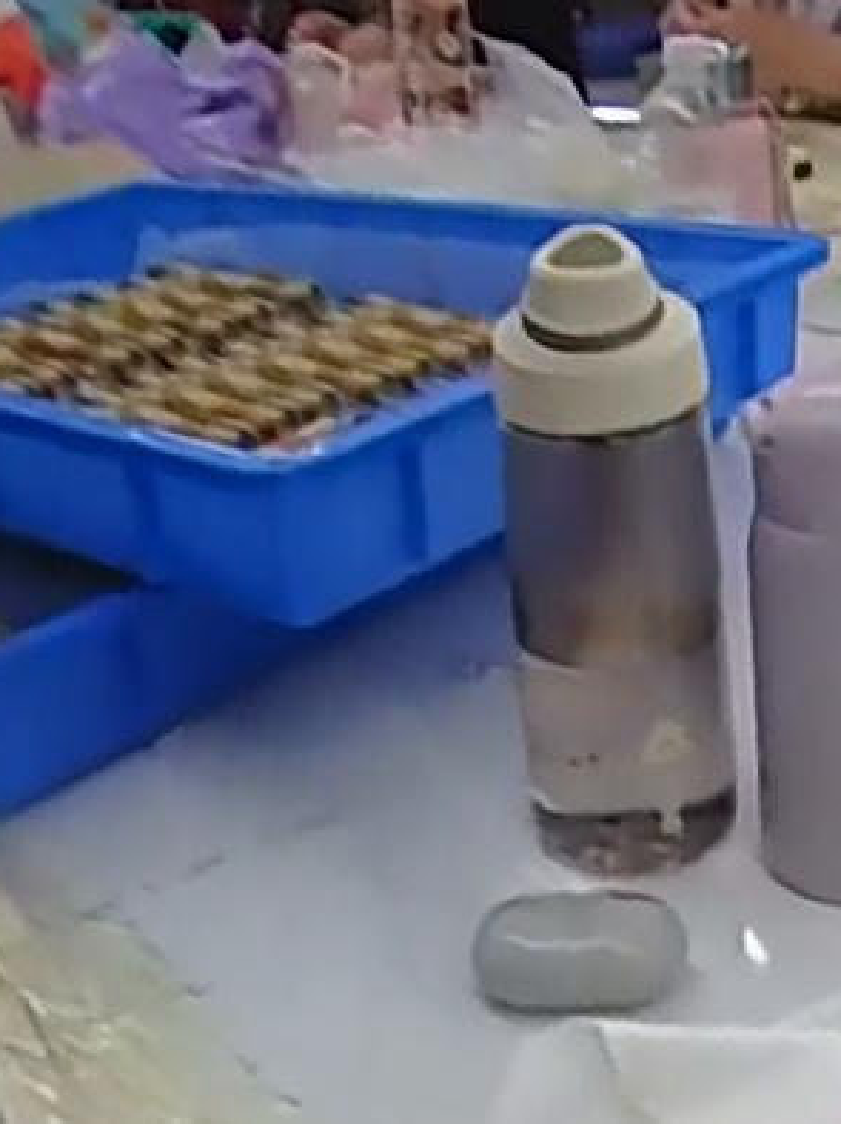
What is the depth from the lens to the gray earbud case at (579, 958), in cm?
55.4
